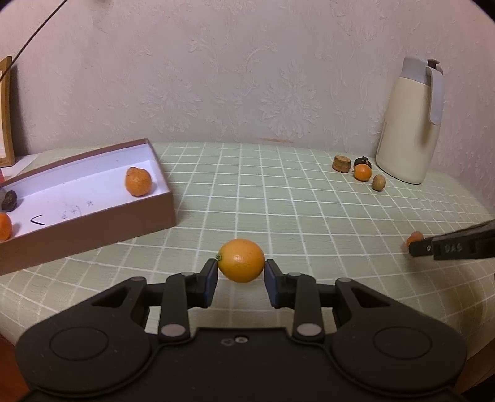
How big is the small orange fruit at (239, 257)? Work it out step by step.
Actual size ≈ 3.0 cm
Edges: (226, 242), (255, 277)
Size in pixels = √((255 - 226)² + (277 - 242)²) = 45 px
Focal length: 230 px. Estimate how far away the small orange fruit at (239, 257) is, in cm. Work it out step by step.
Depth = focal length · actual size / size in pixels = 230 · 3.0 / 45 = 15.3 cm
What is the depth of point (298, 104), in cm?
45.0
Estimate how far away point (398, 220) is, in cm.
29.0
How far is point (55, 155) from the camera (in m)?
0.423
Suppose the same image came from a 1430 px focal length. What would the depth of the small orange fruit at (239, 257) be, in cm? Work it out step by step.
Depth = focal length · actual size / size in pixels = 1430 · 3.0 / 45 = 95.3 cm
